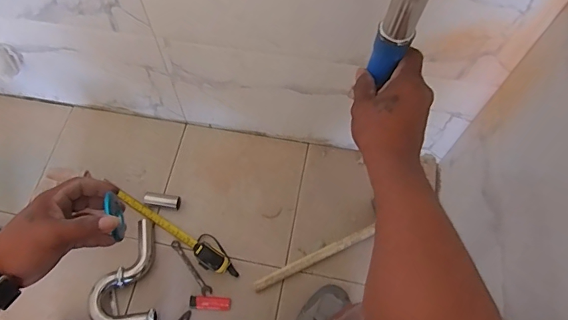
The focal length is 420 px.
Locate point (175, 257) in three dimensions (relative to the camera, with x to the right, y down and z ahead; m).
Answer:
(-0.232, 0.208, 0.879)

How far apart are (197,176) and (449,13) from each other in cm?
60.6

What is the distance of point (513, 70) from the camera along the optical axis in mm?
678

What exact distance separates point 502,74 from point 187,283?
2.259ft

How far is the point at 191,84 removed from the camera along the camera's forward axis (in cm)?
88.0

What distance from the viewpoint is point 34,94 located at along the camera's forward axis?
40.23 inches

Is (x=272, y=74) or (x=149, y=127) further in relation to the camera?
(x=149, y=127)

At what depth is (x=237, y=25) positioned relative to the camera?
695mm

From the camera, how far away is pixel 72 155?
1014mm

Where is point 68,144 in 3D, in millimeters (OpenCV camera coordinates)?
(-541, -38, 1021)

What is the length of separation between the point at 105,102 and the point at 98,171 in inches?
6.73

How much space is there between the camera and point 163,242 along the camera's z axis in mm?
890

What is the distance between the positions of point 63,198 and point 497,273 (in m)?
0.565

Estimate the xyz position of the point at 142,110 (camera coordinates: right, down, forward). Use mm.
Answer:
(-345, -121, 1006)

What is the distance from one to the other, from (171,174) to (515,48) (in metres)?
0.707

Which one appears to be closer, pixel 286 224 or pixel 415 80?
pixel 415 80

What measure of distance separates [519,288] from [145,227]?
0.683m

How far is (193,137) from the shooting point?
3.304 ft

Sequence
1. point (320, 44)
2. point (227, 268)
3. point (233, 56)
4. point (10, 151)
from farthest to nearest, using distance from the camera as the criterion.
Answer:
point (10, 151), point (227, 268), point (233, 56), point (320, 44)

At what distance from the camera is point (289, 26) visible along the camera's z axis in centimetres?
67.1

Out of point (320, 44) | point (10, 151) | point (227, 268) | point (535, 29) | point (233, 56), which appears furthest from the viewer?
point (10, 151)

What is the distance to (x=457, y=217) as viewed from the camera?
2.530 feet

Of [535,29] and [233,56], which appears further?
[233,56]
